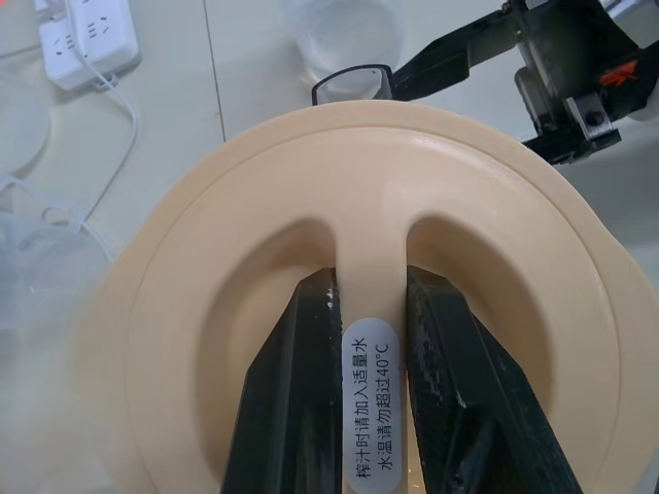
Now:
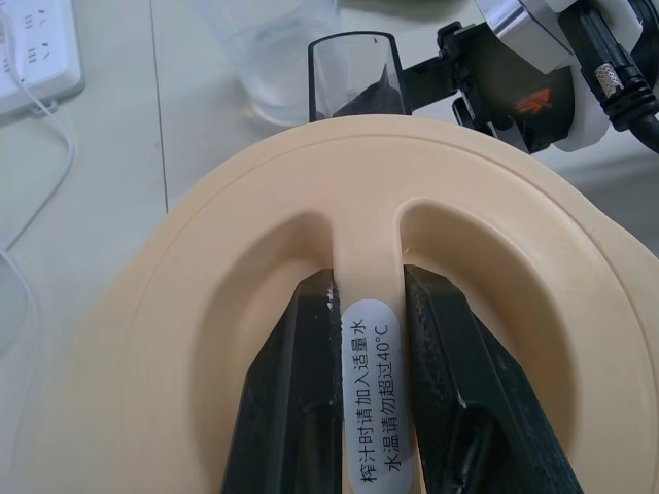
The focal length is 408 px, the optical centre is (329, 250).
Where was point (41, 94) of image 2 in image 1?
[103, 68]
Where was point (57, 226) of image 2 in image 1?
[128, 196]
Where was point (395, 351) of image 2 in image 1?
moved
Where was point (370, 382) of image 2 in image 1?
moved
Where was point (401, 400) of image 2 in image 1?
moved
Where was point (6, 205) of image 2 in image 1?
[81, 177]
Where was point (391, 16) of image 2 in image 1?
out of view
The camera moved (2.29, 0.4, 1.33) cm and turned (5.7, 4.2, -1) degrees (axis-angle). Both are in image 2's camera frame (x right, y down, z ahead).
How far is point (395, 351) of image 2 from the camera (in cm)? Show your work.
Match in image 1: it moved, so can't triangulate
Estimated depth ≈ 8.1 cm
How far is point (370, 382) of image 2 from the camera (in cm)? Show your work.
Match in image 1: it moved, so can't triangulate
Estimated depth ≈ 7.9 cm
